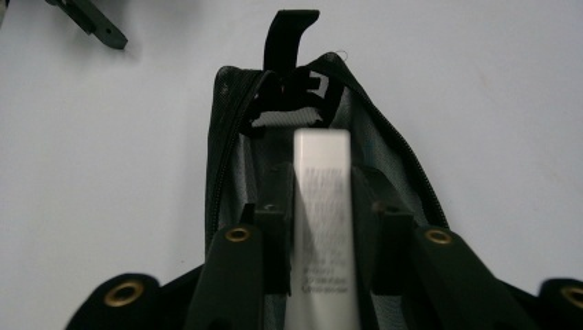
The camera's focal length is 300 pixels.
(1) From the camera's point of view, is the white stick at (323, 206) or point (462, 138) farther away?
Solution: point (462, 138)
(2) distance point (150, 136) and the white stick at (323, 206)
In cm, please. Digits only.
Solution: 14.7
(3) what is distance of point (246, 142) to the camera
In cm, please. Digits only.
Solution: 19.2
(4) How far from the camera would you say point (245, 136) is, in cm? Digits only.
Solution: 19.3
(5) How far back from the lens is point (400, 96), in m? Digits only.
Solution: 0.213
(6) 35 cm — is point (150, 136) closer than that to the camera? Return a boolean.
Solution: true
